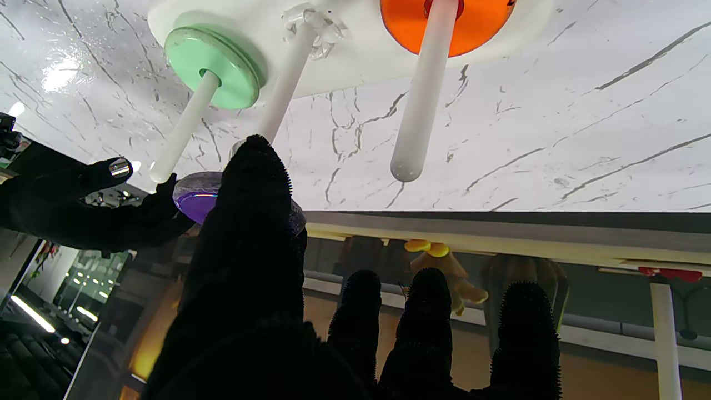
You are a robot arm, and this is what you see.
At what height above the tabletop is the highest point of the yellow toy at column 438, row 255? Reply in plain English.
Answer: Its top is 0.084m up.
